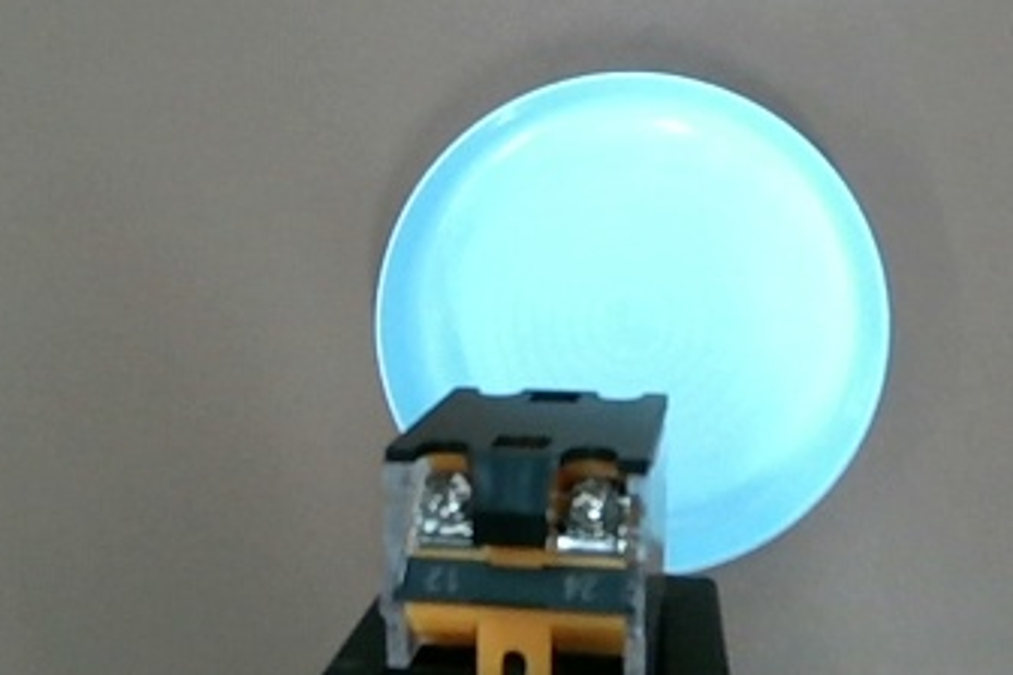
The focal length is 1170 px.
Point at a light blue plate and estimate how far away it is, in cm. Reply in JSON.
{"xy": [628, 230], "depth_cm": 43.3}
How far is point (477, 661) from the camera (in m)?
0.133
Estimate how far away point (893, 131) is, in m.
0.432
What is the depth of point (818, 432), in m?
0.433
